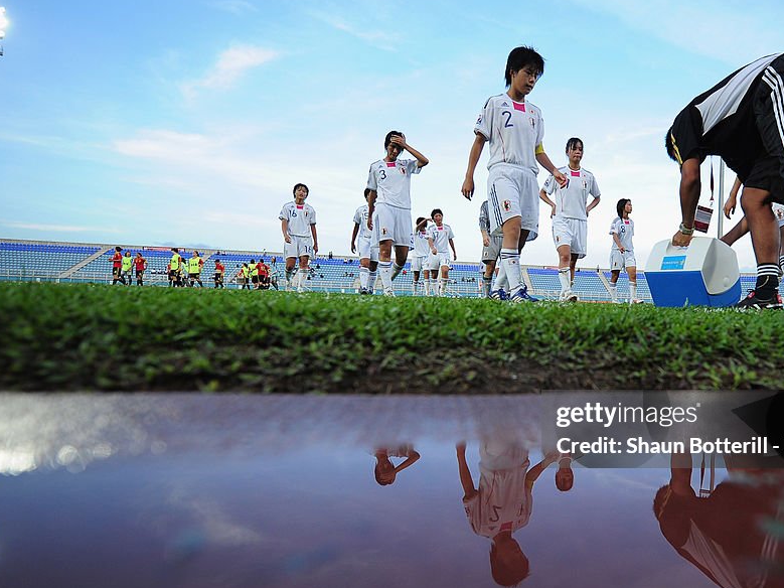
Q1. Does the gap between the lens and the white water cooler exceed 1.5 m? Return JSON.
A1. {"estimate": true}

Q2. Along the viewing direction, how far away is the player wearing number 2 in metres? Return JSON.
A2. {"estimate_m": 3.76}

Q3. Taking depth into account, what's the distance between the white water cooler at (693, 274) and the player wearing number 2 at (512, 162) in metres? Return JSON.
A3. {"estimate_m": 1.27}

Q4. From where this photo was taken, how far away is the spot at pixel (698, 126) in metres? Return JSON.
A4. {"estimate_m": 2.79}

